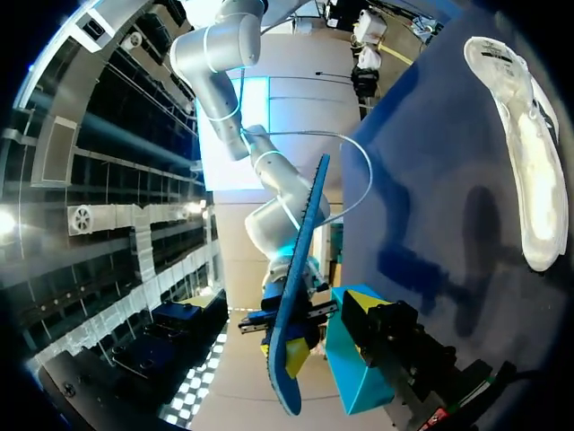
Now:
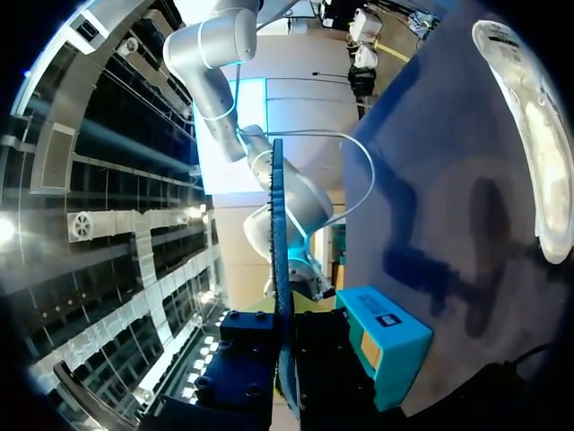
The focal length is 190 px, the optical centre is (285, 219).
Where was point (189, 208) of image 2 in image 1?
[189, 203]
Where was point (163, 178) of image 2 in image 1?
[164, 173]
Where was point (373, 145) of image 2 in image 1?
[372, 147]
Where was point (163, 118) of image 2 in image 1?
[165, 113]
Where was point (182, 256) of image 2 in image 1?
[181, 251]
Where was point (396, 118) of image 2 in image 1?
[395, 123]
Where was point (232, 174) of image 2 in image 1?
[234, 171]
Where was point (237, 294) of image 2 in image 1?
[235, 289]
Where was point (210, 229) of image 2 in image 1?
[209, 225]
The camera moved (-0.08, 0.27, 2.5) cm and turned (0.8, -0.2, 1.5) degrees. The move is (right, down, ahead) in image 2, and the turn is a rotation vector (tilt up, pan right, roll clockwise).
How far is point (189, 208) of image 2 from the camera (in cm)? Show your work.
In image 1: (189, 203)
Lens distortion: too large to triangulate
Estimated depth ~ 546.9 cm
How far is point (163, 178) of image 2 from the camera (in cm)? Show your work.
In image 1: (164, 173)
Lens distortion: too large to triangulate
Estimated depth ~ 423.7 cm
